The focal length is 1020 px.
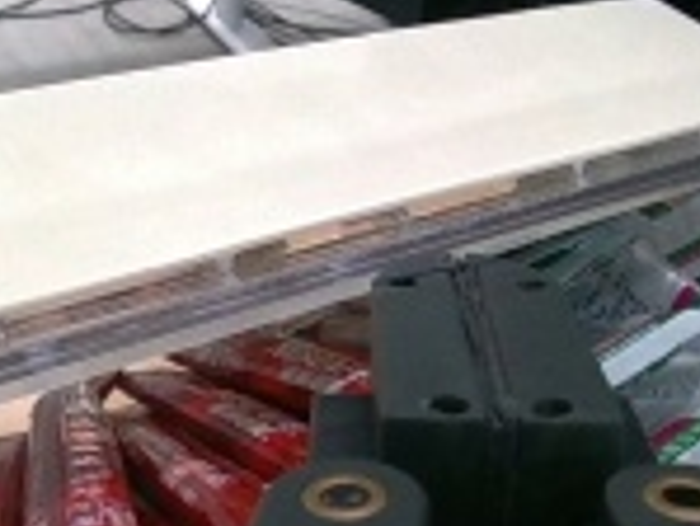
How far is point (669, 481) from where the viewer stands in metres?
0.079

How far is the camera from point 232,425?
207 millimetres

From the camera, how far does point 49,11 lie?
2.281 meters

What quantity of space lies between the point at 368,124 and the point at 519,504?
0.149 m

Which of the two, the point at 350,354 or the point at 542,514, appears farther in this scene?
the point at 350,354

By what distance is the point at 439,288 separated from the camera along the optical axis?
5.16 inches

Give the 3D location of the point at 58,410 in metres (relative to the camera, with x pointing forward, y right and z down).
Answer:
(0.218, -0.062, 0.032)

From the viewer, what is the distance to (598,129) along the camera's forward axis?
24.3 cm

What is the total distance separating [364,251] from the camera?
7.77 inches

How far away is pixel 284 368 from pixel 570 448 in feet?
0.464

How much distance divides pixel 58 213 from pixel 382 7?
1.985m

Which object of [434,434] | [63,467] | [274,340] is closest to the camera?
[434,434]

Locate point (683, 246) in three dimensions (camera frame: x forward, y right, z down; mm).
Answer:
(271, 89, -4)

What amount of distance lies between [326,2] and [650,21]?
88.00 inches

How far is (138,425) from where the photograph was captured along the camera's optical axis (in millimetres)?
230

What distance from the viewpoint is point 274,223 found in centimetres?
19.3

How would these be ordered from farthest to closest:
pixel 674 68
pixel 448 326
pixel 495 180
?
pixel 674 68 → pixel 495 180 → pixel 448 326

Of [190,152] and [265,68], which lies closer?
[190,152]

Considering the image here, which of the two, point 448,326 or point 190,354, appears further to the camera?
point 190,354

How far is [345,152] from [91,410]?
0.077m

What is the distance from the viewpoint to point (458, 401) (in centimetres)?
9.2

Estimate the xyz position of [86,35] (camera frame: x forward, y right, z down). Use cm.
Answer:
(221.6, -55.0, -47.4)

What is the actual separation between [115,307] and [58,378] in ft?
0.063
